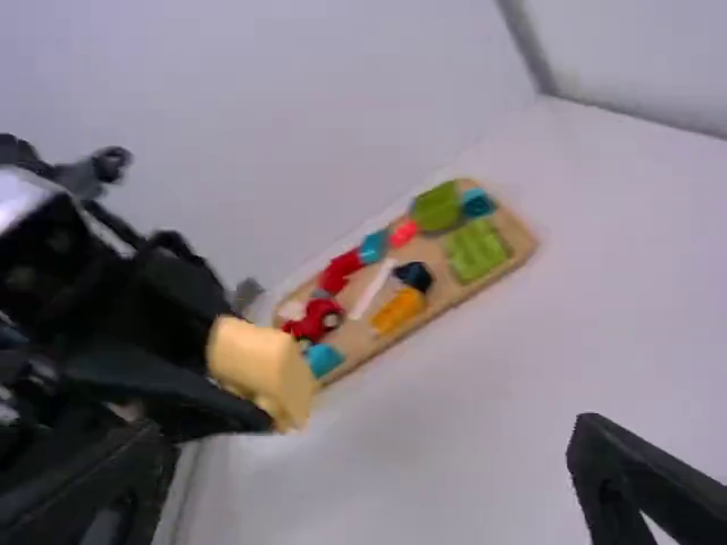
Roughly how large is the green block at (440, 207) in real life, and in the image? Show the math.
Actual size ≈ 6.2 cm
Edge pixels: (416, 220), (458, 199)
Apparent size = √((458 - 416)² + (220 - 199)²) = 47 px
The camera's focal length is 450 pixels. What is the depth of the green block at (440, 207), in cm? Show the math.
Depth = focal length × actual size / apparent size = 450 × 6.2 / 47 = 59.4 cm
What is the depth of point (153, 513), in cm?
9.1
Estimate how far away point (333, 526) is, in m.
0.369
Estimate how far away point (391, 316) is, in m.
0.497
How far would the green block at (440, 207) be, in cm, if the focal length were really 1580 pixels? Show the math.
Depth = focal length × actual size / apparent size = 1580 × 6.2 / 47 = 208.4 cm
